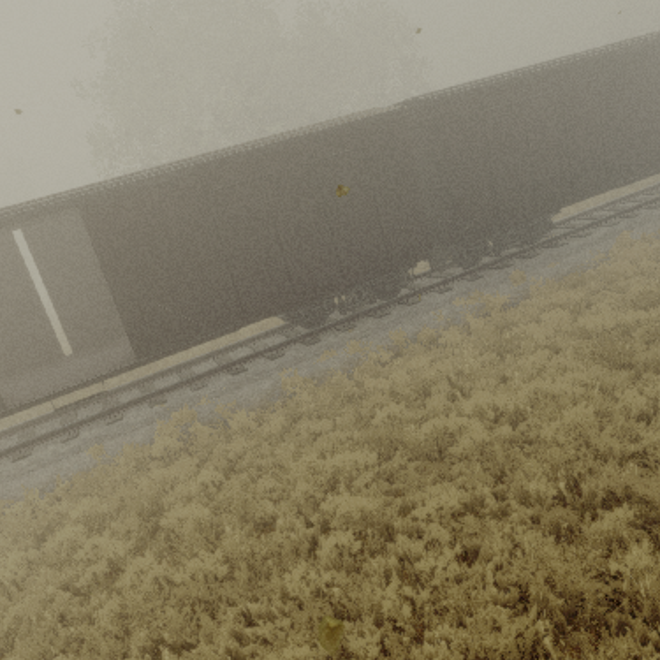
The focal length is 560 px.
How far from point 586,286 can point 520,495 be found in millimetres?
8535

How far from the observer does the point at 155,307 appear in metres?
12.0

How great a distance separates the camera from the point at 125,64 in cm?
3182

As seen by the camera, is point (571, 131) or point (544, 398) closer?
point (544, 398)

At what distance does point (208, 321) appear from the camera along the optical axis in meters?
12.6

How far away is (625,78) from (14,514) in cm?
1873

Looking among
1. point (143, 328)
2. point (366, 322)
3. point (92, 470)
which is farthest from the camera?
point (366, 322)

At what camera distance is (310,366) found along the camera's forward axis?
13172 mm

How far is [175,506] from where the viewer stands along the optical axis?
28.4 feet

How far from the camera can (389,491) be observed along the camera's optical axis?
27.3ft

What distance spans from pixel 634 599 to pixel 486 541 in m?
1.56

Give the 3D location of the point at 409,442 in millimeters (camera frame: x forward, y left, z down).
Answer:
(8853, -1218, 1791)

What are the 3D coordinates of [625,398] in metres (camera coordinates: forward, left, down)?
(9.20, -4.63, 1.12)

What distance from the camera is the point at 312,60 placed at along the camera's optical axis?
3369 cm

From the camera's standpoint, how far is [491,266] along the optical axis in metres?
16.8

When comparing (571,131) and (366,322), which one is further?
(571,131)

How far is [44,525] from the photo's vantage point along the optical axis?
924 centimetres

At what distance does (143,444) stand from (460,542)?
21.9 feet

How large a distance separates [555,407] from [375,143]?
783 cm

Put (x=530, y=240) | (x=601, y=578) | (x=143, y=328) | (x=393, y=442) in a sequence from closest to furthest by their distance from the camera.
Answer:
(x=601, y=578)
(x=393, y=442)
(x=143, y=328)
(x=530, y=240)

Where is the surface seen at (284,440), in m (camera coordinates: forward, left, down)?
(10.91, 0.92, 2.20)

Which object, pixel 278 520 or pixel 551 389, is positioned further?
pixel 551 389
